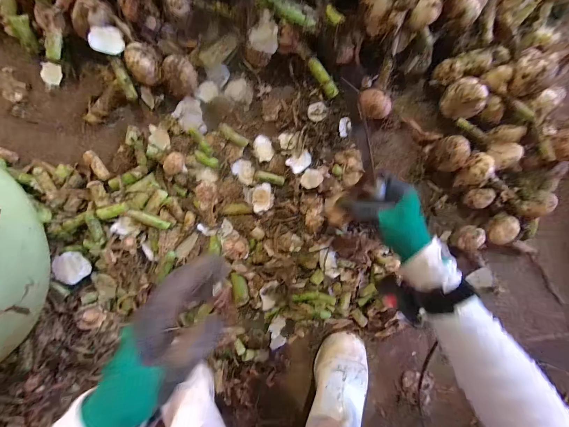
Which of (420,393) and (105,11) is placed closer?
(105,11)

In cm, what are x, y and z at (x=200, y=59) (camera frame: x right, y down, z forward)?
(-13.1, -23.9, 39.5)

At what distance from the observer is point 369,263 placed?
45.7 centimetres

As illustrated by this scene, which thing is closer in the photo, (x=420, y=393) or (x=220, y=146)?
(x=220, y=146)

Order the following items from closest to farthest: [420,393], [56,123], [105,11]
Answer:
[105,11], [56,123], [420,393]

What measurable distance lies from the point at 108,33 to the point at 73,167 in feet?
0.693

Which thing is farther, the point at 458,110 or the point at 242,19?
the point at 458,110

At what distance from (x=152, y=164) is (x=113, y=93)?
0.398 feet

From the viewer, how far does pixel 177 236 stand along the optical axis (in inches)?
16.03

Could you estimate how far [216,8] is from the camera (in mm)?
382

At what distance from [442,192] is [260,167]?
1.122ft

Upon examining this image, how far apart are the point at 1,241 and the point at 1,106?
0.260 m

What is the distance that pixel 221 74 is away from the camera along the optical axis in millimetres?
428

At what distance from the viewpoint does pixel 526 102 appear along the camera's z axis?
17.04 inches

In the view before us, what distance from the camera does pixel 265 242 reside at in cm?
43.8

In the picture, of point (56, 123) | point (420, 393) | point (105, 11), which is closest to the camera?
point (105, 11)

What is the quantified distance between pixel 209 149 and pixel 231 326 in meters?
0.297

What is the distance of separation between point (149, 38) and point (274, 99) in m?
0.204

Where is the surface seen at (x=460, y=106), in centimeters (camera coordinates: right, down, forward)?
(30.5, -18.4, 44.1)

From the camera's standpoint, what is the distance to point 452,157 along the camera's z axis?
43.2 cm

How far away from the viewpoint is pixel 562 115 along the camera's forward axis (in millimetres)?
519

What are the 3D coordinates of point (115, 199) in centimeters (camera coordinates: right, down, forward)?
(-27.2, -2.3, 41.1)

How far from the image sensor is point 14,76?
1.313 feet
